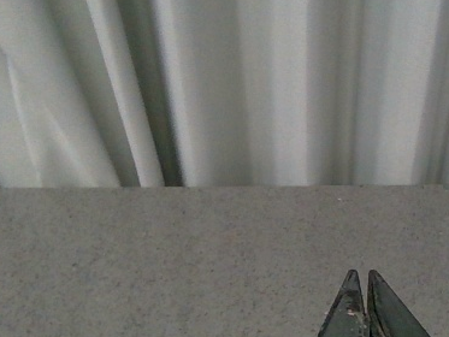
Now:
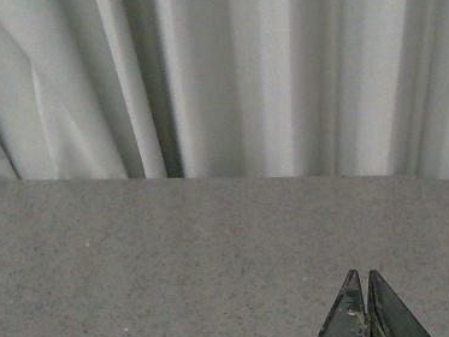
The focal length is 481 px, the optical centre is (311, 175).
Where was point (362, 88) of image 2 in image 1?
[386, 89]
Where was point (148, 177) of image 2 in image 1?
[143, 186]
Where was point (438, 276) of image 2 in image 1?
out of view
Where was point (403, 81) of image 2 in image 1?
[433, 81]
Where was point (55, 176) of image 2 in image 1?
[38, 184]
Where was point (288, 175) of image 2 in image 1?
[300, 184]
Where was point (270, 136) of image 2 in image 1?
[280, 141]
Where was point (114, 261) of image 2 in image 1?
[105, 290]
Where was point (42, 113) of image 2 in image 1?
[22, 115]
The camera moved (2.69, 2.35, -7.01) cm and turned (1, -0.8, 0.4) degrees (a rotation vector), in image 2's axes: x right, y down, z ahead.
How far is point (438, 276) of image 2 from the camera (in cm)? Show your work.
Match in image 1: out of view, so can't triangulate
Estimated depth ≈ 49.6 cm
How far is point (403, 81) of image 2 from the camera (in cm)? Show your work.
Match in image 1: (433, 81)
Lens distortion: small
Corrected for the turn = (433, 81) rotated by (-1, 0.8, -0.4) degrees = (439, 88)
Disparity in x = 439 − 403 = 36 px
Pixels from centre = 439 − 311 = 128 px
Depth = (focal length × move right − pixels from centre × move ahead) ÷ disparity = (481 × 2.69 − 128 × (-7.01)) ÷ 36 = (1293.89 − (-897.28)) ÷ 36 = 2191.17 ÷ 36 = 60.9 cm
